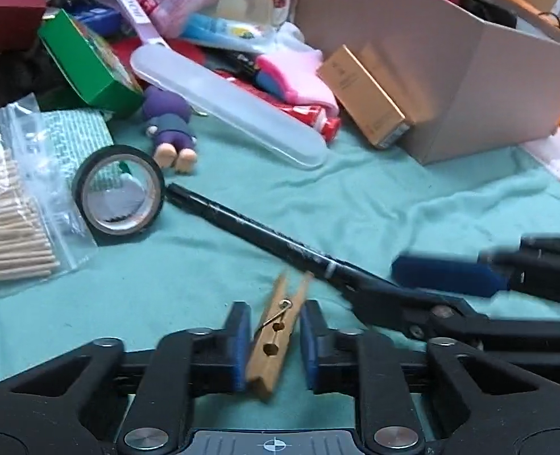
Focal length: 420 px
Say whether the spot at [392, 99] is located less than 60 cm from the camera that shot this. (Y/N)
Y.

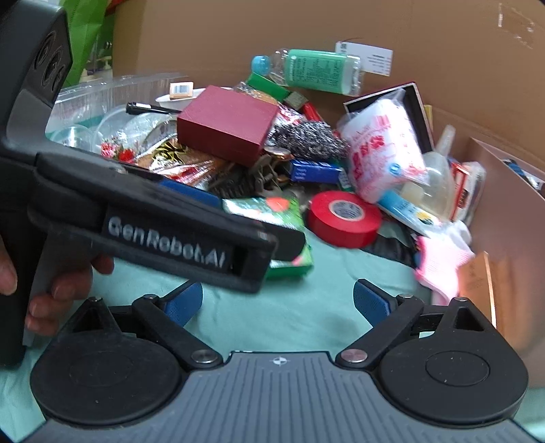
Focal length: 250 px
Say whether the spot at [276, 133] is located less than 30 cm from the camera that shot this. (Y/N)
Y.

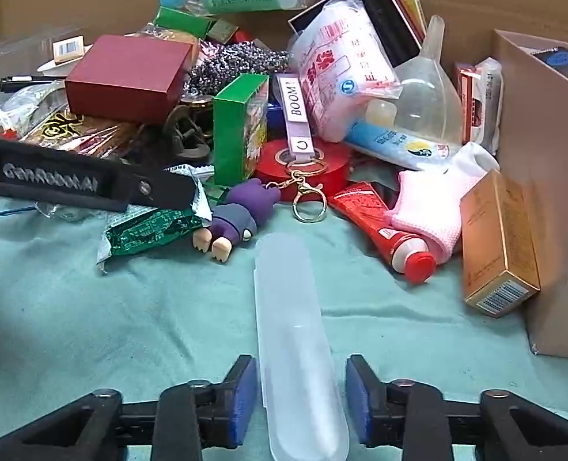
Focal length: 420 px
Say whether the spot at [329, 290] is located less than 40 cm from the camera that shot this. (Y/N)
Y.

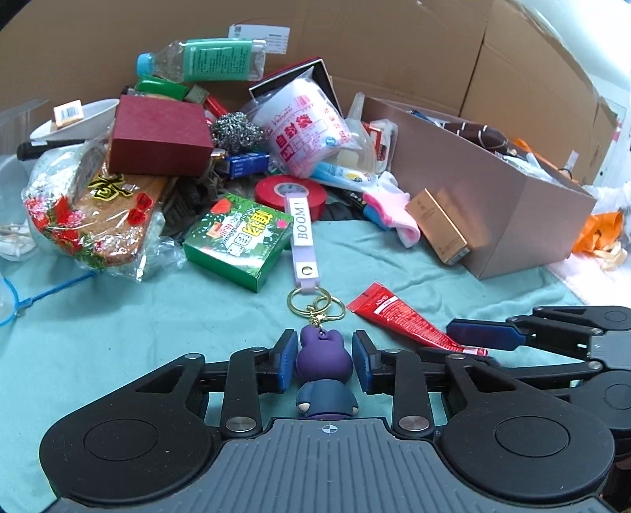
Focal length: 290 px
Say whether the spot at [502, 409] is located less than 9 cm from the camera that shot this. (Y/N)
Y.

